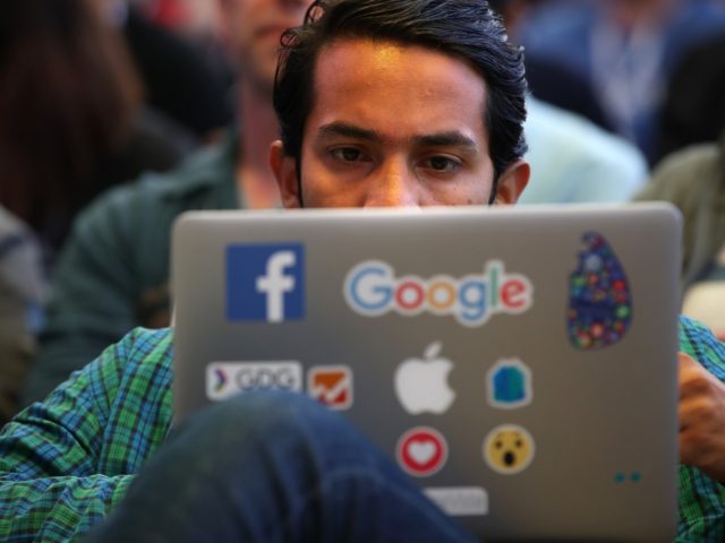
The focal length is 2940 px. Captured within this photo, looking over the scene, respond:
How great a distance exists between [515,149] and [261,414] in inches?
53.4

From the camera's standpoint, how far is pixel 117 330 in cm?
640

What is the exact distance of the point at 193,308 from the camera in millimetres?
3035

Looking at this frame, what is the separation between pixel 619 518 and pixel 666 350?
7.3 inches

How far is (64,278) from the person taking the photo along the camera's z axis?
6.66m

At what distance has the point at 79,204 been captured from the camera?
26.0 ft

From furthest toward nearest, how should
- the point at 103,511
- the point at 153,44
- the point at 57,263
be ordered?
1. the point at 153,44
2. the point at 57,263
3. the point at 103,511

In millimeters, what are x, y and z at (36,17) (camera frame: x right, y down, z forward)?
(-904, -706, 8164)

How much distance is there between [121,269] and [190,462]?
375 cm

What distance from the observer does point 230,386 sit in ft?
10.0

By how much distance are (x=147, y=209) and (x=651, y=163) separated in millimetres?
3887

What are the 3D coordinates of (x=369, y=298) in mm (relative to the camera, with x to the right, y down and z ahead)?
(8, 27, 3012)

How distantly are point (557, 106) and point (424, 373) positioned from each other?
6.46 metres

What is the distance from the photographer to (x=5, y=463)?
3760 millimetres

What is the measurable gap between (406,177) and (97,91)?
4.27 meters

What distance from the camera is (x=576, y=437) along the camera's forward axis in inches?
121

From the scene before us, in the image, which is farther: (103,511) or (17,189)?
(17,189)

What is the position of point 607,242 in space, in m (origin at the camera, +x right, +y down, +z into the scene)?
(0.25, -0.03, 3.01)

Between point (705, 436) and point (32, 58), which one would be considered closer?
point (705, 436)

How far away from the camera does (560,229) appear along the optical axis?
301 centimetres

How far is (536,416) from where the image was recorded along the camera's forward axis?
120 inches

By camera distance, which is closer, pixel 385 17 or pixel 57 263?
pixel 385 17

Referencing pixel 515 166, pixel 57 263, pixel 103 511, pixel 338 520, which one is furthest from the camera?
pixel 57 263
